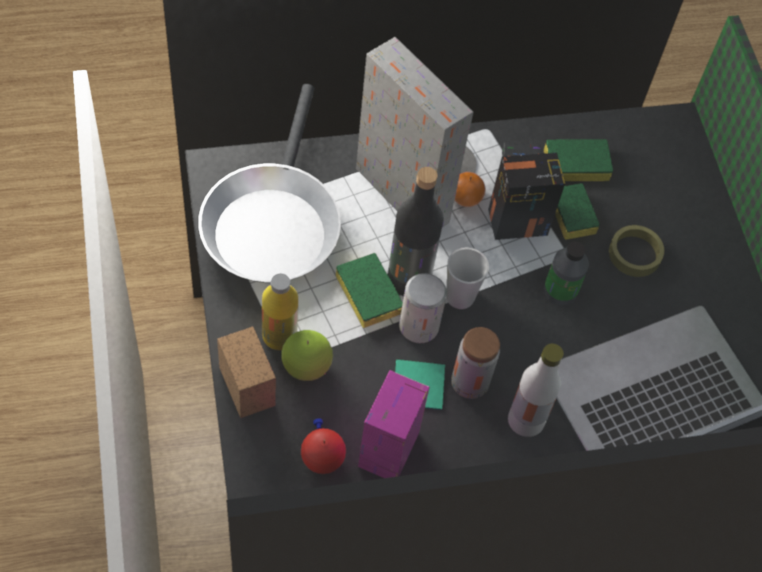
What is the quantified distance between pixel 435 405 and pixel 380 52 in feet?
1.874

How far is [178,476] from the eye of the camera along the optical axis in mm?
2893

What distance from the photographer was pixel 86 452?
9.535ft

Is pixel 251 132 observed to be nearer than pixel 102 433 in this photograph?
No

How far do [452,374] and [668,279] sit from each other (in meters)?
0.442

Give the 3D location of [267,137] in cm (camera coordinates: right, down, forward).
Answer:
(-23.4, -30.5, 263.3)

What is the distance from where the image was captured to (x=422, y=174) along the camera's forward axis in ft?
6.365

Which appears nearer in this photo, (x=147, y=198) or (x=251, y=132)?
(x=251, y=132)

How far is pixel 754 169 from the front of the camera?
2.227m

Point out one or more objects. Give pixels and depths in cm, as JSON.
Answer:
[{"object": "jar", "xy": [475, 362], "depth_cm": 198.5}]

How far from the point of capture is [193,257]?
9.751 ft

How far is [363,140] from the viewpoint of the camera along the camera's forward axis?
7.277 feet

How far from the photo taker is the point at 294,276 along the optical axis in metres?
2.132

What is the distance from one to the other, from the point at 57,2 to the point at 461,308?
1.941m

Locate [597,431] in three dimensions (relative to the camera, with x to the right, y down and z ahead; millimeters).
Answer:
(347, 234, 2060)

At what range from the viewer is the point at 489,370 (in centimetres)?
200.7

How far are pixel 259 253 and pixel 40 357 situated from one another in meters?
1.039

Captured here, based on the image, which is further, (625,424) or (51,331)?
(51,331)
